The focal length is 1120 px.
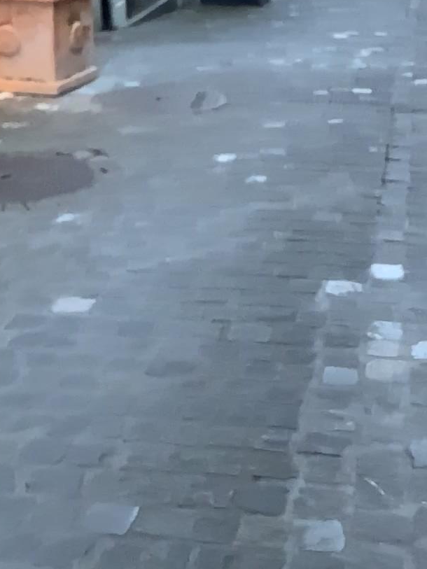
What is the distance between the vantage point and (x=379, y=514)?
86.3 inches

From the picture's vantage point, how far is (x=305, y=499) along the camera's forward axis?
2.26 metres

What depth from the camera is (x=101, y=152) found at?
4.69 meters

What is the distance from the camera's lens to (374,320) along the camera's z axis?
304 cm

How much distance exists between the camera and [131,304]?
3.18 metres

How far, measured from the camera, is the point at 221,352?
9.47ft

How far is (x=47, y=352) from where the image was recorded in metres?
2.91

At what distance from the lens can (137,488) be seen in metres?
2.30

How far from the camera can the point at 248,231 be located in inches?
147
